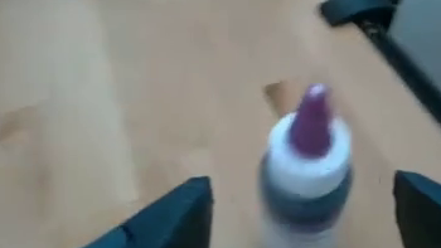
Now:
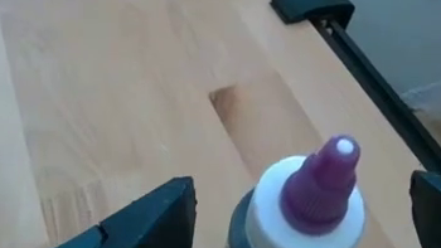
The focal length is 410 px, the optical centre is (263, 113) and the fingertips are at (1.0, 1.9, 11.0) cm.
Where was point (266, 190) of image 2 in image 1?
[277, 134]
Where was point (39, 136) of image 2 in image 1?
[131, 125]
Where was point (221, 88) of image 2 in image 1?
[272, 83]
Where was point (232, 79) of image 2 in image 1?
[281, 76]
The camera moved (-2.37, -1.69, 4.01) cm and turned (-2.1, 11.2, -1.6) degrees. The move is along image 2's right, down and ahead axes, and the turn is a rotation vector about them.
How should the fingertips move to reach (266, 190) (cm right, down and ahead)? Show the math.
In image 1: (277, 134)
Lens distortion: small
With the camera's turn undone = (277, 134) rotated by (2.1, -11.2, 1.6) degrees = (196, 118)
Disparity in y = 118 - 190 = -72 px
Pixels from centre = 118 - 113 = 5 px
Depth = (focal length · move down - pixels from centre · move ahead) / disparity = (410 · (-1.69) - 5 · 4.01) / (-72) = (-692.9 - 20.05) / (-72) = -712.95 / (-72) = 9.9 cm
Right of the camera = (x - centre x) · depth / focal length = (266 - 263) · 9.9 / 410 = 0.1 cm
Down from the camera = (y - centre y) · depth / focal length = (190 - 113) · 9.9 / 410 = 1.9 cm
Offset = (right, down, depth) - fingertips = (0.1, 1.9, 9.9) - (1.0, 1.9, 11.0) = (-0.9, 0.0, -1.1) cm
Between the fingers? yes
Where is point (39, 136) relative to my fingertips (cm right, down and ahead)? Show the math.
In image 1: (131, 125)
Lens distortion: small
With the camera's turn undone = (131, 125) rotated by (2.1, -11.2, 1.6) degrees = (35, 105)
Disparity in y = 105 - 136 = -31 px
Pixels from centre = 105 - 113 = -8 px
Depth = (focal length · move down - pixels from centre · move ahead) / disparity = (410 · (-1.69) - (-8) · 4.01) / (-31) = (-692.9 - (-32.08)) / (-31) = -660.82 / (-31) = 21.3 cm
Right of the camera = (x - centre x) · depth / focal length = (39 - 263) · 21.3 / 410 = -11.6 cm
Down from the camera = (y - centre y) · depth / focal length = (136 - 113) · 21.3 / 410 = 1.2 cm
Offset = (right, down, depth) - fingertips = (-11.6, 1.2, 21.3) - (1.0, 1.9, 11.0) = (-12.6, -0.7, 10.3) cm
Between the fingers? no
